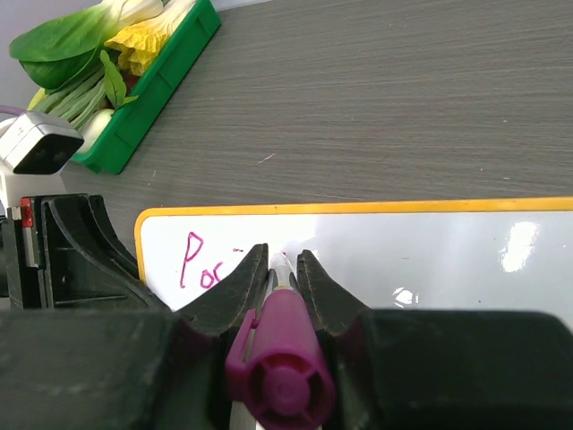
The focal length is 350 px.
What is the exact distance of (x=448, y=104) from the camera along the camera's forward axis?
36.2 centimetres

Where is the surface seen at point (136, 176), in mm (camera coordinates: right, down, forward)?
(-226, -56, 521)

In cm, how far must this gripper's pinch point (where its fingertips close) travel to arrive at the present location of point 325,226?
5.4

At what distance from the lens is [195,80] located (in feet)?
1.90

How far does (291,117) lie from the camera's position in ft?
1.47

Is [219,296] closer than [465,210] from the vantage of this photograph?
Yes

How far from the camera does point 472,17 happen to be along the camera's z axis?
403mm

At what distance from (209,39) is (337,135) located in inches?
14.26

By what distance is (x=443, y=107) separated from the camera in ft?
1.19

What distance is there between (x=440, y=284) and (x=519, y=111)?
0.817 ft

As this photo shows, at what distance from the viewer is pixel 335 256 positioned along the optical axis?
19.6 cm

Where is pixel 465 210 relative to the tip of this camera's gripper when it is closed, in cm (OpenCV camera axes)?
(8.6, -2.0, 1.4)

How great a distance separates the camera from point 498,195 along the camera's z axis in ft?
0.99

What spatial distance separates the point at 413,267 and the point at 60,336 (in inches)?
6.67

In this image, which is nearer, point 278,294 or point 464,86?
point 278,294

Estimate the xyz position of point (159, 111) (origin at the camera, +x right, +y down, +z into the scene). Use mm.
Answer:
(-208, -168, 568)

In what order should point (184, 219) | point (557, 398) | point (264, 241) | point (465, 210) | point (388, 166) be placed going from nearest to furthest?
point (557, 398) < point (465, 210) < point (264, 241) < point (184, 219) < point (388, 166)

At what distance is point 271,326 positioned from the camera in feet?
0.22

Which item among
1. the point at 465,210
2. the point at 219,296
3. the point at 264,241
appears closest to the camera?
the point at 219,296

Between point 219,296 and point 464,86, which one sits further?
point 464,86

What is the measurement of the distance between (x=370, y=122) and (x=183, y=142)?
0.901 ft

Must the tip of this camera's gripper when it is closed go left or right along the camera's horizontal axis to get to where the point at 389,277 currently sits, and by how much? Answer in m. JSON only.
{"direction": "right", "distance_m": 0.056}

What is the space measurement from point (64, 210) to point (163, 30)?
0.42 m

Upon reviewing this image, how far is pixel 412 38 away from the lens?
16.75 inches

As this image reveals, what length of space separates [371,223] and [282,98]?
0.33m

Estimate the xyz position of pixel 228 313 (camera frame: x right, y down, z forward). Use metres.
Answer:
(-0.013, 0.022, 0.079)

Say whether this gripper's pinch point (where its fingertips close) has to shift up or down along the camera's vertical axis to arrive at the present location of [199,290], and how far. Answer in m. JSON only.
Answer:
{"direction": "down", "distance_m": 0.035}
